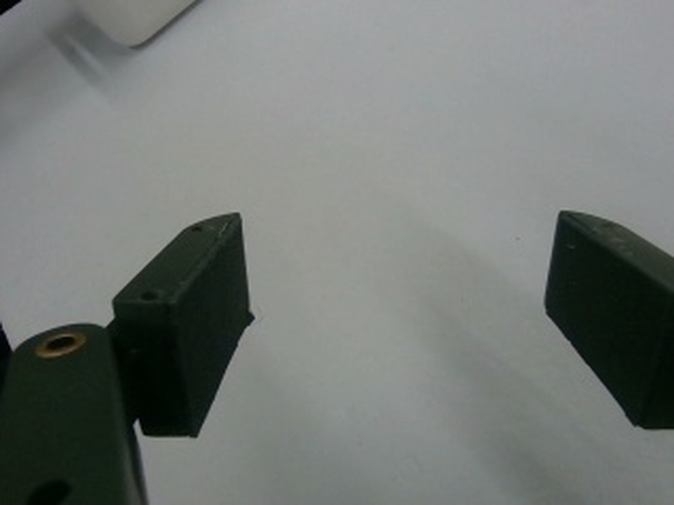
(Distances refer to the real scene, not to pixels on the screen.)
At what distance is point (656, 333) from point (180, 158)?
0.815ft

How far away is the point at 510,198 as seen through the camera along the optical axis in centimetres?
17.9

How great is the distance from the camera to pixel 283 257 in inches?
8.07

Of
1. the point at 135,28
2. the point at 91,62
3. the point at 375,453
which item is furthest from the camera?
the point at 91,62

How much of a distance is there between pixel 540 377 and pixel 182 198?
0.633 feet

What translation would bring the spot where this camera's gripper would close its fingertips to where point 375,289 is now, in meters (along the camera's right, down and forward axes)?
(0.000, 0.008, 0.069)

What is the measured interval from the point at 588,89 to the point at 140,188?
23.4 cm

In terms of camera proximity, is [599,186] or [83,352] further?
[599,186]

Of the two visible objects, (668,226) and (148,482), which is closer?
(668,226)

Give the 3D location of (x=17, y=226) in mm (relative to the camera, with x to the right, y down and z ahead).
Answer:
(-192, -16, 287)

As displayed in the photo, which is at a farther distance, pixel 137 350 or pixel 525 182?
pixel 525 182

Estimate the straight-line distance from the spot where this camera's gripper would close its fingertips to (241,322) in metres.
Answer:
0.039

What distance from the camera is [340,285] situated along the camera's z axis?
18.8cm

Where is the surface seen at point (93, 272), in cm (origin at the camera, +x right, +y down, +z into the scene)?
(-12.5, 1.0, 24.4)

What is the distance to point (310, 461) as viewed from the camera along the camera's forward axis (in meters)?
0.157

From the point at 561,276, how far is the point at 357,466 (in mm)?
94

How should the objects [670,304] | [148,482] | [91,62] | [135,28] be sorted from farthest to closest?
[91,62] → [135,28] → [148,482] → [670,304]

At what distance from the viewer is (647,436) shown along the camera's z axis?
4.93 inches

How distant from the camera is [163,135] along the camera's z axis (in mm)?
280

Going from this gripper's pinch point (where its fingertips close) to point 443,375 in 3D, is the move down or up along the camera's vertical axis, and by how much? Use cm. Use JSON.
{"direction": "down", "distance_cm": 3.6}

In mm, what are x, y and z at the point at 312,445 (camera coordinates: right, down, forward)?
(-8, 67, 160)

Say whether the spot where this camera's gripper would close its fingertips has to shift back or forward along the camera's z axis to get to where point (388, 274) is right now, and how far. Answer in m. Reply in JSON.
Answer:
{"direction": "forward", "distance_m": 0.070}

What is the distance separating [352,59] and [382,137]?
0.065 meters

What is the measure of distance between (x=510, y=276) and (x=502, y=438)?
0.056 metres

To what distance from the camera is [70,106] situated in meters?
0.335

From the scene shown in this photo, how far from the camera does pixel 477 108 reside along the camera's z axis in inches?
8.19

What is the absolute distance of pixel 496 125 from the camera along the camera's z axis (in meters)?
0.200
